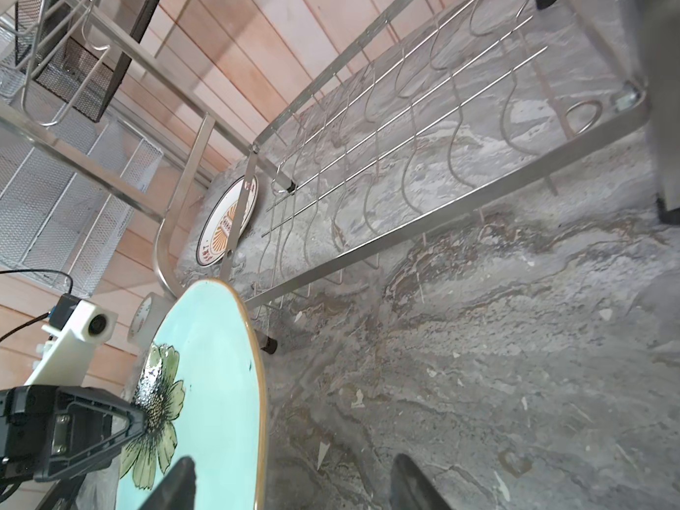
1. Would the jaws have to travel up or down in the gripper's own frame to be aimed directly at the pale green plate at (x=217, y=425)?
down
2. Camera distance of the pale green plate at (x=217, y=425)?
around 17.6 cm
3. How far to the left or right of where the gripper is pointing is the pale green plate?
left by 3.7 cm
